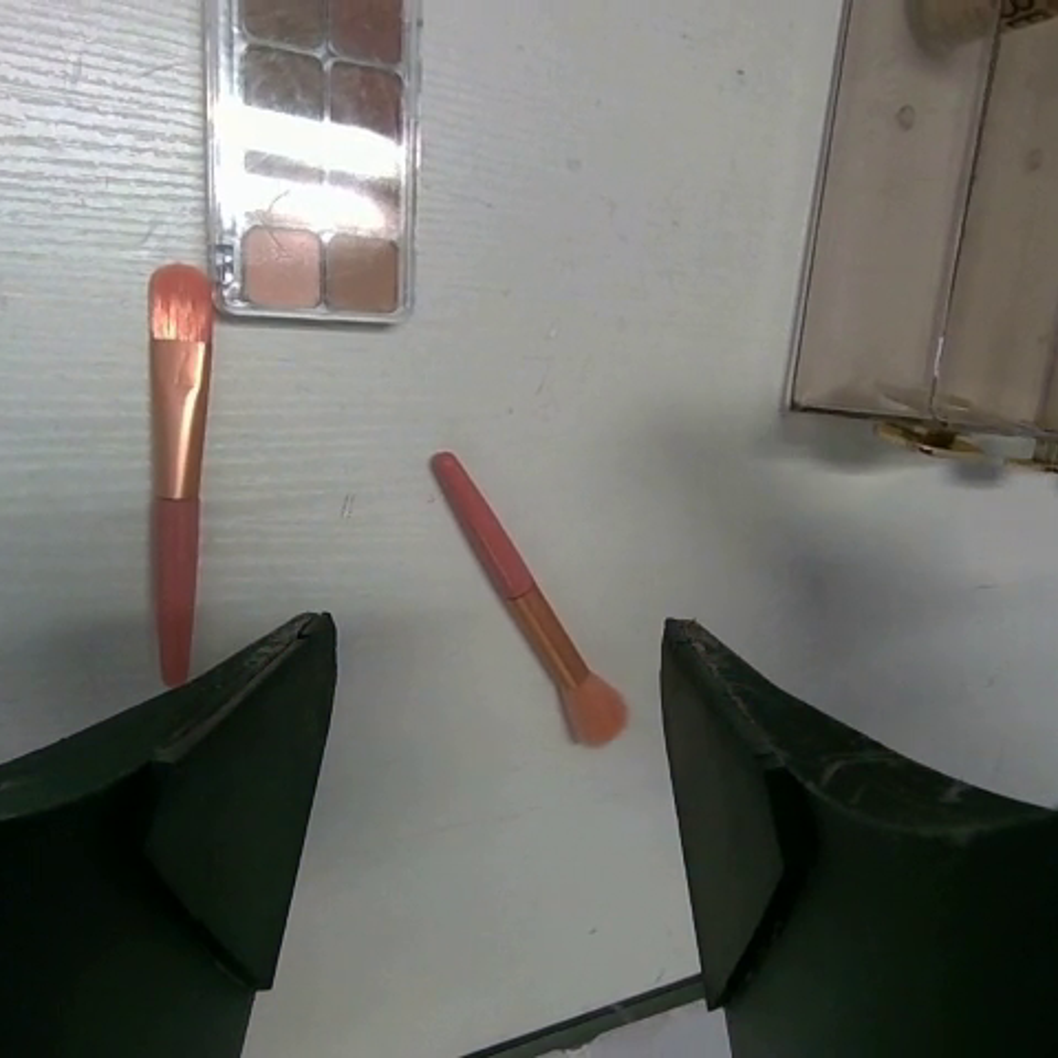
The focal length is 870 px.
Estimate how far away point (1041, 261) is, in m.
0.367
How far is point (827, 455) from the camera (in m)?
0.332
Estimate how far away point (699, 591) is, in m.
0.315
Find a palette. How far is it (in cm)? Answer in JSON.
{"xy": [314, 78], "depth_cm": 21.7}
